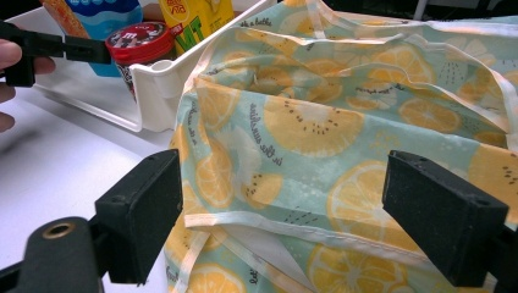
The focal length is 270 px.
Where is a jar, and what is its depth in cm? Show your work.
Pixel: (142, 40)
Edges: (117, 67), (173, 39)
Apparent size = sqrt((173 - 117)**2 + (67 - 39)**2) = 63 px
Real size ~ 6.2 cm
Depth = focal length * real size / apparent size = 270 * 6.2 / 63 = 26.6 cm
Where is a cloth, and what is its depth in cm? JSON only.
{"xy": [318, 122], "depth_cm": 13.2}
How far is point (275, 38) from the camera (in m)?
0.213
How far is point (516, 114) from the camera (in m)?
0.146
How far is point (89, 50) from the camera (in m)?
0.259
